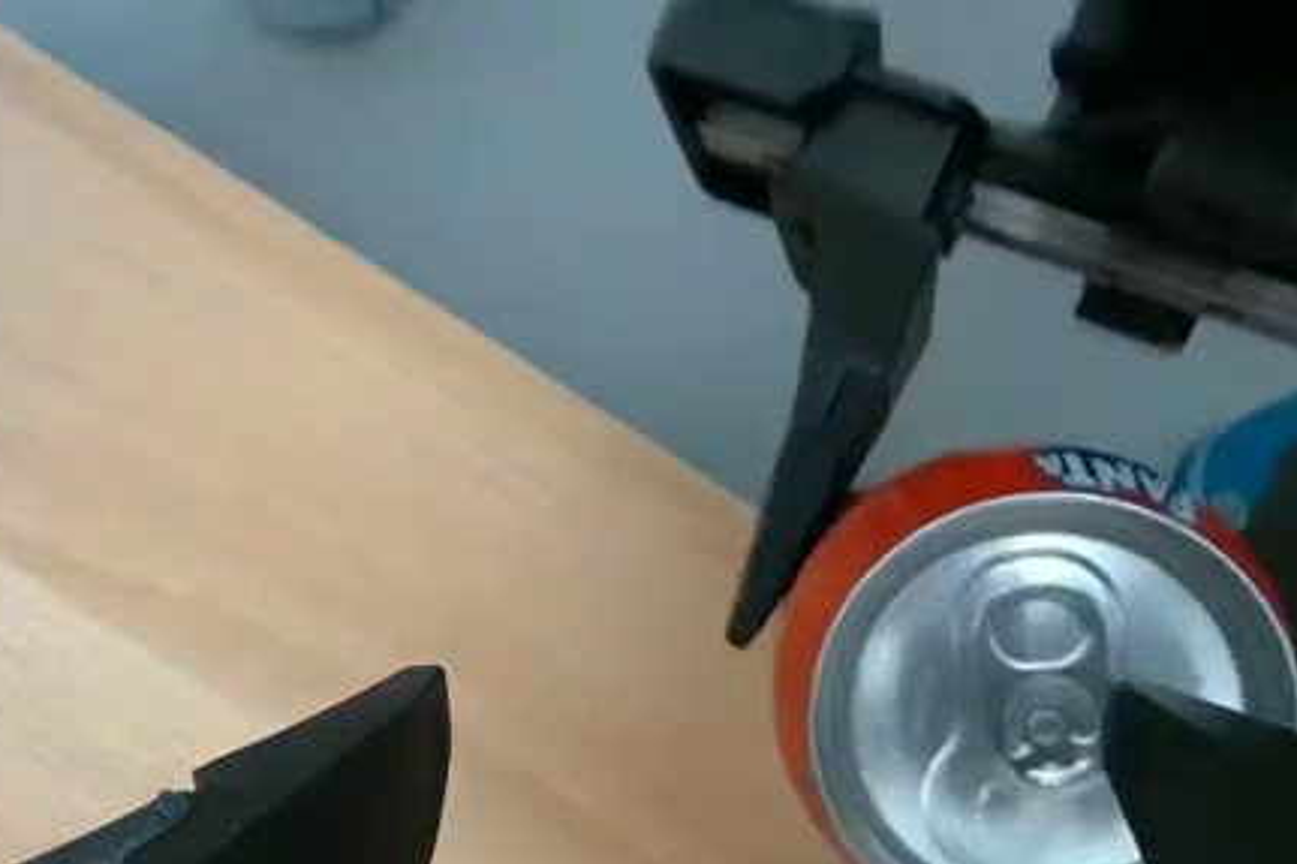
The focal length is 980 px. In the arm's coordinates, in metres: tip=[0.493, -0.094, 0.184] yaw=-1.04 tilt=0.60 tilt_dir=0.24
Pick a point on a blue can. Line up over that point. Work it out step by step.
Blue can: at (1229, 465)
Where the gripper would land: (623, 751)
Offset right in the image ≈ 0.183 m
Offset up in the image ≈ 0.084 m
Image right, in the arm's axes = (cos(yaw), sin(yaw)) = (cos(-1.04), sin(-1.04)) = (0.506, -0.862)
Image up, in the arm's axes = (-sin(yaw), cos(yaw)) = (0.862, 0.506)
Move = offset right · image right + offset up · image up = 0.183 · (0.506, -0.862) + 0.084 · (0.862, 0.506) = (0.165, -0.115) m
New position = tip + move = (0.493, -0.094) + (0.165, -0.115) = (0.658, -0.209) m
Distance to move = √(0.165² + (-0.115)²) = 0.201 m
Lined up before the move (within 0.02 m)? 0.201 ≥ 0.02, so no
